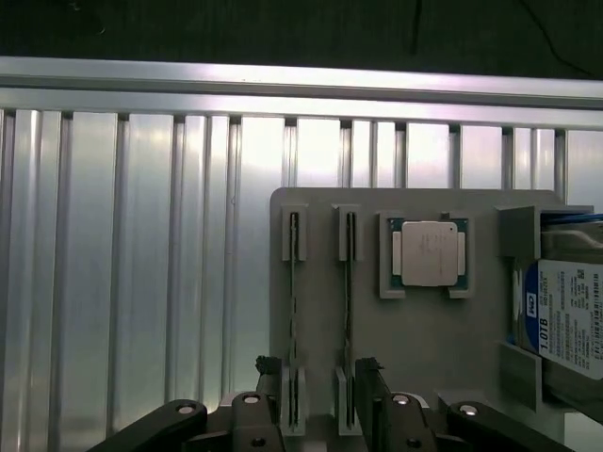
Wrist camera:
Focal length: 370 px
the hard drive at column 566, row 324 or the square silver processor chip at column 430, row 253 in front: The hard drive
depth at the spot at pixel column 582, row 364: 19.3 centimeters
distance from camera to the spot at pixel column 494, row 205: 26.2 centimeters
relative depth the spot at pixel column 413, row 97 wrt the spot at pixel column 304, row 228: 3.9 centimeters
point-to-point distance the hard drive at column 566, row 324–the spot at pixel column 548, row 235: 5.1 centimeters
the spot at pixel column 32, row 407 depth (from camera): 25.6 centimeters
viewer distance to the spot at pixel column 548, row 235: 21.9 centimeters
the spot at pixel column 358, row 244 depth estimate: 23.3 centimeters
